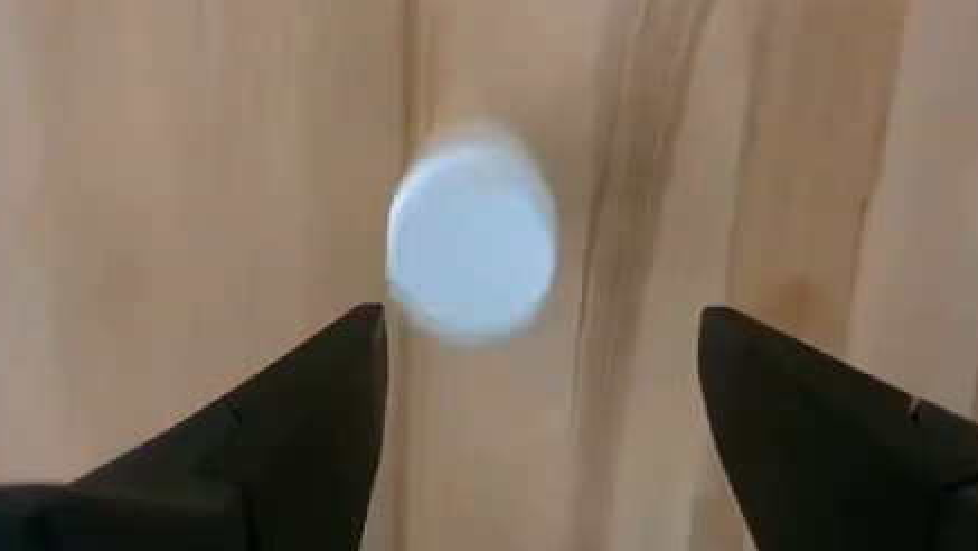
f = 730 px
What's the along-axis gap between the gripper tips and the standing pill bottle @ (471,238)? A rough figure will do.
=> 0.10 meters
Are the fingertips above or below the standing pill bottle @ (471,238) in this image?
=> below
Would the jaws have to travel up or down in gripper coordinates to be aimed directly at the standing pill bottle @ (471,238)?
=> down
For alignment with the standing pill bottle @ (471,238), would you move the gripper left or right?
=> left
